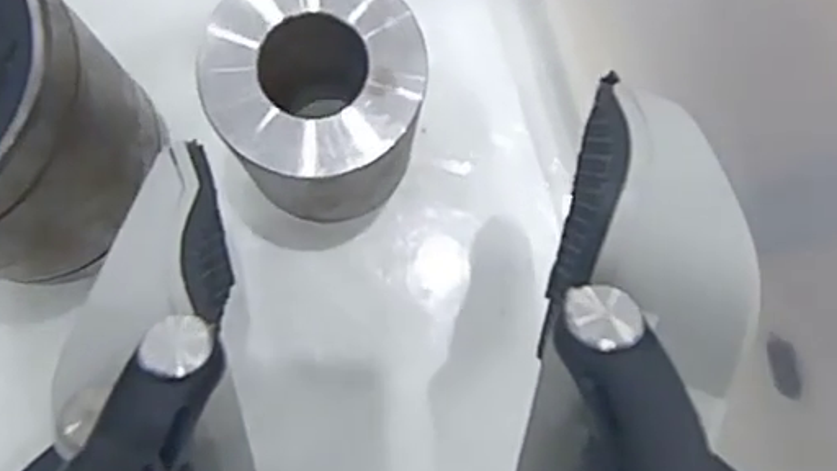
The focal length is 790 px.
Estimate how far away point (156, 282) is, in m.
0.097
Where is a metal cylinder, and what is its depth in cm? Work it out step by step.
Position in the image: (311, 61)
Edge pixels: (198, 60), (419, 113)
Apparent size = sqrt((419 - 198)^2 + (113 - 60)^2) = 227 px
True size ≈ 3.8 cm
Depth = focal length * true size / apparent size = 790 * 3.8 / 227 = 13.2 cm
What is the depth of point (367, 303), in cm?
17.2
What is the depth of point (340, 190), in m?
0.139
